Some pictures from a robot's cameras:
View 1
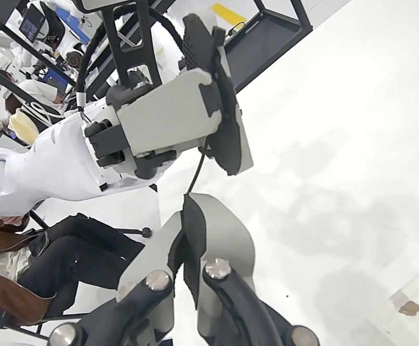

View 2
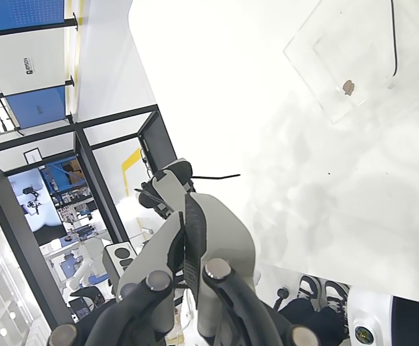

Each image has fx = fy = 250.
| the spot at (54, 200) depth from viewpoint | 393.6 centimetres. |
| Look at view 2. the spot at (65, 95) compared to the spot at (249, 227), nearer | The spot at (249, 227). |
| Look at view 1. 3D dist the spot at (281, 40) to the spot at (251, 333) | 99.1 centimetres. |
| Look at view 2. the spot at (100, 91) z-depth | 318.9 centimetres. |
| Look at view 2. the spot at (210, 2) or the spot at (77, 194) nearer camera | The spot at (210, 2). |
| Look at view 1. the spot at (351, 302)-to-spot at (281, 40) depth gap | 68.2 centimetres. |
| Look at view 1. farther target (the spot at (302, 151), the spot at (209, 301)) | The spot at (302, 151). |
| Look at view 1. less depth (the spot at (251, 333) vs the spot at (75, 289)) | The spot at (251, 333). |
